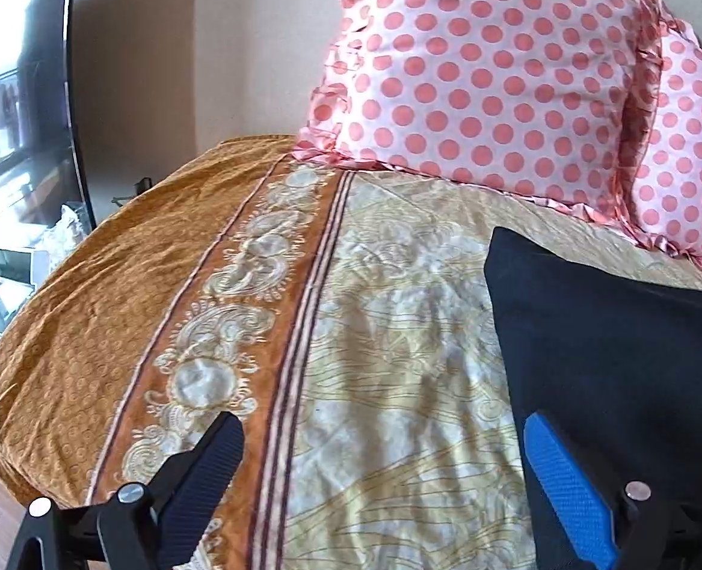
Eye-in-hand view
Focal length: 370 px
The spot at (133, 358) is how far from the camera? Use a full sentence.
From the viewpoint of this photo, the spot at (133, 358) is 214 millimetres away.
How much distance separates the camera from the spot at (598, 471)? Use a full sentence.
The photo places the spot at (598, 471) at a depth of 66 millimetres.
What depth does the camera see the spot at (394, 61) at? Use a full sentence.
The spot at (394, 61) appears at a camera distance of 425 millimetres.
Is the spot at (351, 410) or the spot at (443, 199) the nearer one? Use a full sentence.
Between the spot at (351, 410) and the spot at (443, 199), the one closer to the camera is the spot at (351, 410).
